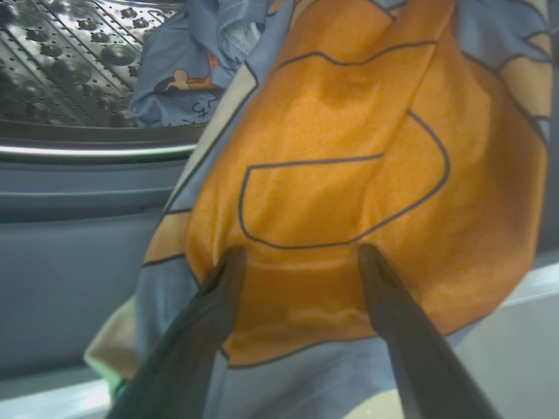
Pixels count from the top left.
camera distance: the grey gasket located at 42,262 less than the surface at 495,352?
Yes
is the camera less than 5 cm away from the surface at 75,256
No
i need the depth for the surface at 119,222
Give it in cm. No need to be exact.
I'd say 12 cm.
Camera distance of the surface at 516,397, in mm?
Close to 331 mm.
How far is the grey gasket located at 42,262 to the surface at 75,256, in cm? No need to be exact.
About 1 cm apart.
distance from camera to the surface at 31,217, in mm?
109 mm or so.
